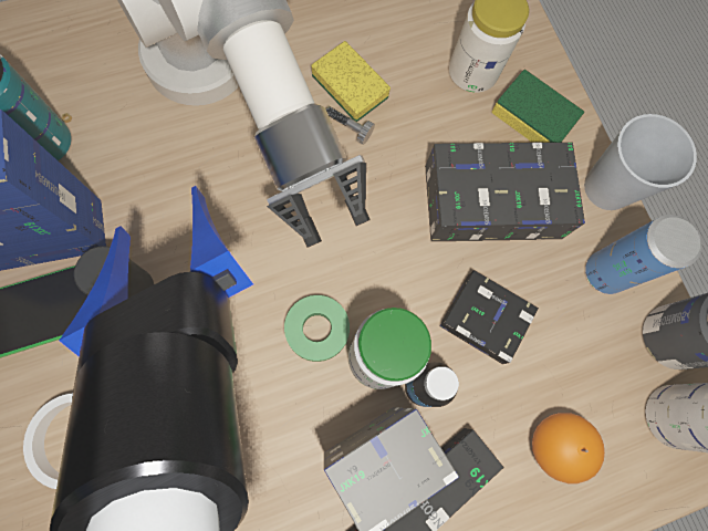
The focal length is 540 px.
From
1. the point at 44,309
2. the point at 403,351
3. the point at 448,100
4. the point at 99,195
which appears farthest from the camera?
the point at 448,100

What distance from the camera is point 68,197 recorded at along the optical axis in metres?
0.531

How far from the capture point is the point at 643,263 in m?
0.528

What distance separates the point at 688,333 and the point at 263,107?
464 mm

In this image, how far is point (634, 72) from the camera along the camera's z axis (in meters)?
1.776

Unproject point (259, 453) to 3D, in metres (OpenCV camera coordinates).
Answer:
(-0.100, 0.198, 0.567)

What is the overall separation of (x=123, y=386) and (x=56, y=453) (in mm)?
420

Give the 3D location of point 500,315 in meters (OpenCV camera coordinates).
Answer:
(0.161, 0.055, 0.589)

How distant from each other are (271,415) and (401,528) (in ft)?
0.568

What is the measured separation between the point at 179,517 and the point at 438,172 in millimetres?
470

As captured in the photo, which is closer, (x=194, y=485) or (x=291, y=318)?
(x=194, y=485)

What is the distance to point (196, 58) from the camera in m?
0.616

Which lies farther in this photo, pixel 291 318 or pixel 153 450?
pixel 291 318

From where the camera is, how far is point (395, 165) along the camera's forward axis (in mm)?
658

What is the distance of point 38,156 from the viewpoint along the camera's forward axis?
0.482 metres

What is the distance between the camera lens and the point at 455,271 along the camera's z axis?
0.628 m

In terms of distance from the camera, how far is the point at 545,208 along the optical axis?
589 millimetres
